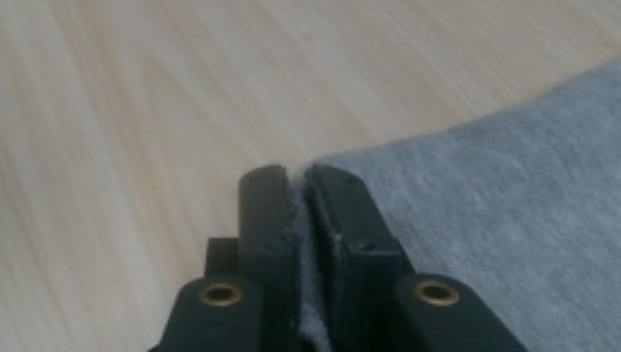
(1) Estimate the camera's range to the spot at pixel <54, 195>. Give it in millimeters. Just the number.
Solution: 145
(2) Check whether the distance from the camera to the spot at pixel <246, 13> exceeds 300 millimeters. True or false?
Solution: False.
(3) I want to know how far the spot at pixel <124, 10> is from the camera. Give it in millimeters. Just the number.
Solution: 182
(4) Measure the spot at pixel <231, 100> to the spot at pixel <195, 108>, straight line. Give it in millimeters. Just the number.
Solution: 12
